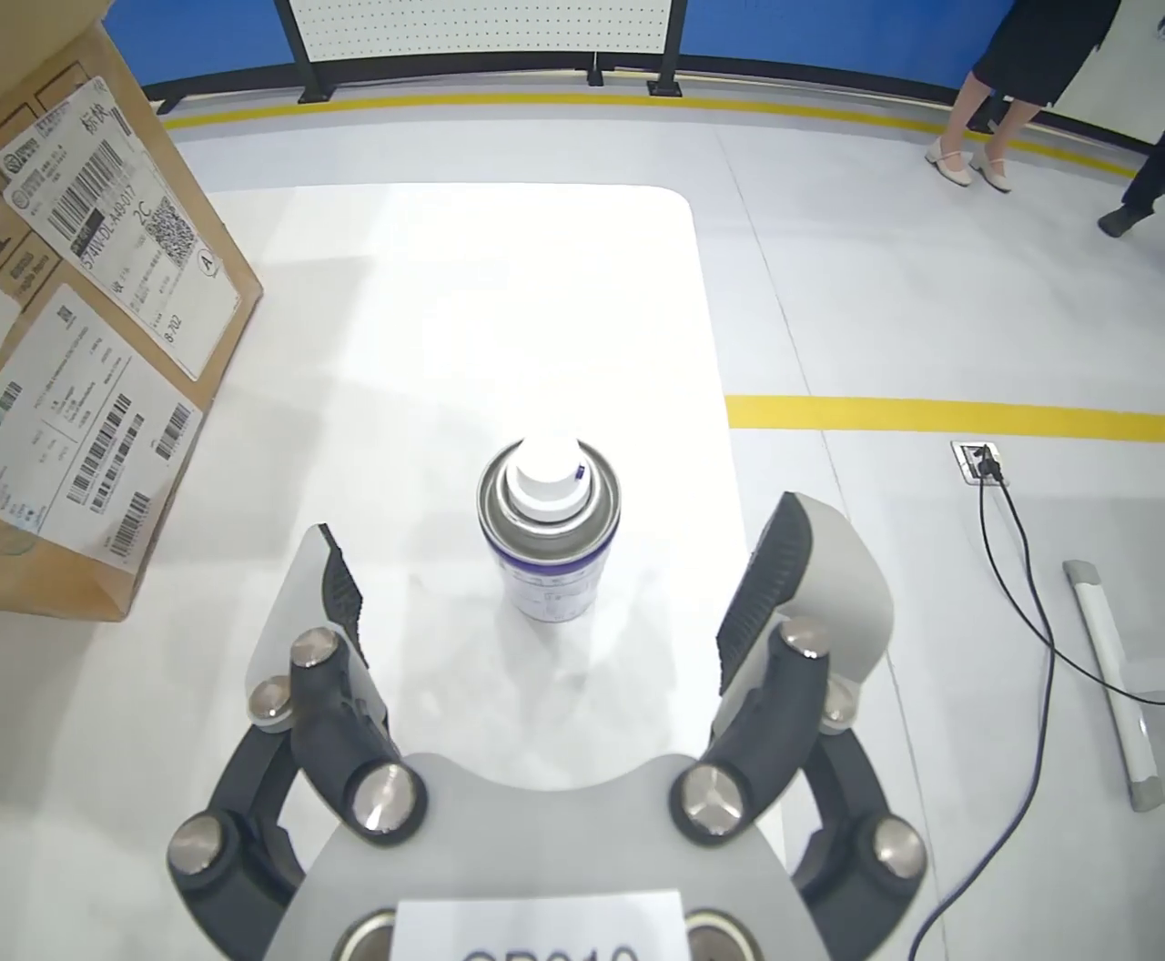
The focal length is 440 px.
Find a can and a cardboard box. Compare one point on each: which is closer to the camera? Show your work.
Can: pixel (548, 495), depth ≈ 11.8 cm
Cardboard box: pixel (127, 288), depth ≈ 19.8 cm
Comparison: 11.8 < 19.8
Answer: can
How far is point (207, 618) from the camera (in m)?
0.210
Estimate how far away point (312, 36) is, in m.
1.568
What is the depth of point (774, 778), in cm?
6.4
